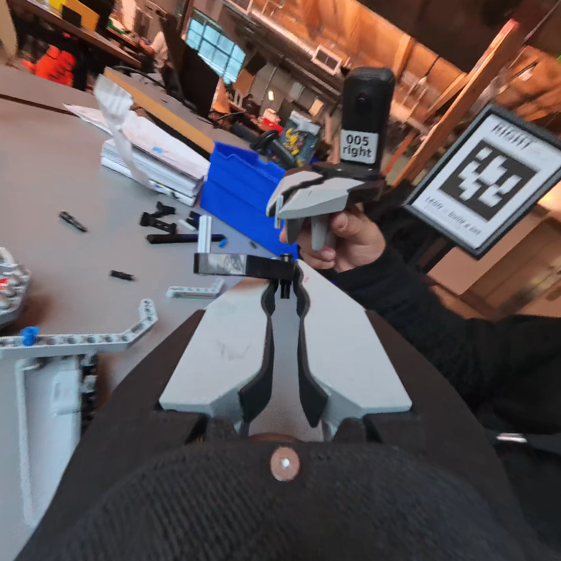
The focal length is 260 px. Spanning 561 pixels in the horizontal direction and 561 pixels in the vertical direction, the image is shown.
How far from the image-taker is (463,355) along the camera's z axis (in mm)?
338

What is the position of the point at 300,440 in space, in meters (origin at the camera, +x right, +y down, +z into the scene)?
(0.015, 0.116, 0.183)

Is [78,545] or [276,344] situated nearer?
[78,545]

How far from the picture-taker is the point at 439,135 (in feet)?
10.241

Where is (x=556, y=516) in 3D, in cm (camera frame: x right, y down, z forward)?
(18.9, 16.1, 16.6)

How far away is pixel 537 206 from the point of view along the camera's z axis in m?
4.389

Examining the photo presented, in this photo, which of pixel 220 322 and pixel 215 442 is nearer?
pixel 215 442

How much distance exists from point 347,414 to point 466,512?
0.027 metres

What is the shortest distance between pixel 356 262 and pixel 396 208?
102.7 centimetres

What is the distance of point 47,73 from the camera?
1621 millimetres

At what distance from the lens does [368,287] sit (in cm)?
30.8

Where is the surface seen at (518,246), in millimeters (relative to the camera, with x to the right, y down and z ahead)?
(4447, -637, 4648)

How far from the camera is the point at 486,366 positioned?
0.328 m

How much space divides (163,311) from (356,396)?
0.191 meters

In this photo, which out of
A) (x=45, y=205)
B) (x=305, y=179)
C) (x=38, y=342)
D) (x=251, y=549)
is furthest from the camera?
(x=45, y=205)

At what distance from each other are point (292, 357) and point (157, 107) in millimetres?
682

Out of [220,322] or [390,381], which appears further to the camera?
[220,322]

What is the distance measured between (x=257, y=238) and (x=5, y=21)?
38.0cm

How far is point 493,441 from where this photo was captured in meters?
0.215

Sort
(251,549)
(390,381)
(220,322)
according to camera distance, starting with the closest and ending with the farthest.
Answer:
(251,549), (390,381), (220,322)

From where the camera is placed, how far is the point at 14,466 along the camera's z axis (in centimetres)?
10.9

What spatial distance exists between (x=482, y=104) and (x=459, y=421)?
16.368 feet

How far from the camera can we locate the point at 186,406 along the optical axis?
64mm
